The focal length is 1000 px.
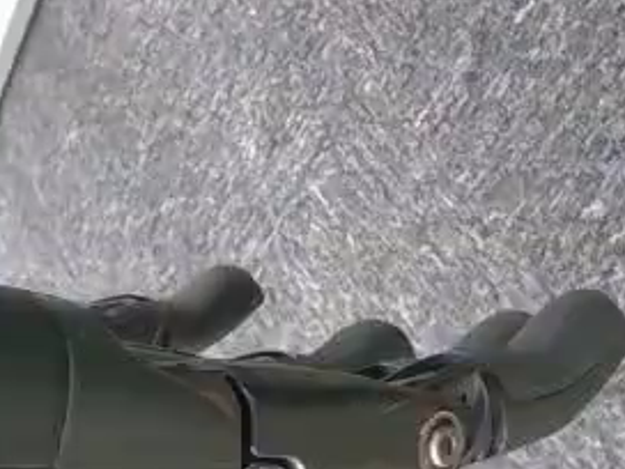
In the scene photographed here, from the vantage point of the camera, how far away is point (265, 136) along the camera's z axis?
51.04 inches

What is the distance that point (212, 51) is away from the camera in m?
1.379

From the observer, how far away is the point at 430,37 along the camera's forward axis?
105.0 centimetres

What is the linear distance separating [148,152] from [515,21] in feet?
2.386

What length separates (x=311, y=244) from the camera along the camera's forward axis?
1.232m

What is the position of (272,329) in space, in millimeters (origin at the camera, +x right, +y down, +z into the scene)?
(-50, 120, 1301)

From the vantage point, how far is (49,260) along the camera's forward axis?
1.821 meters

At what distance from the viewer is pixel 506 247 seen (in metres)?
0.985

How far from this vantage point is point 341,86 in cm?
116.9

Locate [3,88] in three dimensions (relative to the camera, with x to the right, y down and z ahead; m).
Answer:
(-0.597, -0.286, 1.944)

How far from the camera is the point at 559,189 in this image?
36.44 inches

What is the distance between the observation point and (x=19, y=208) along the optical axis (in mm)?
1907

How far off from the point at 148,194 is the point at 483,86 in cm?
68.8

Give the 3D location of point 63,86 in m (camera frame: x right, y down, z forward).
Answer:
(-0.434, -0.262, 1.747)

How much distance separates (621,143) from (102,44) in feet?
3.301

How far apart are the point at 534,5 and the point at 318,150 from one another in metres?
0.363
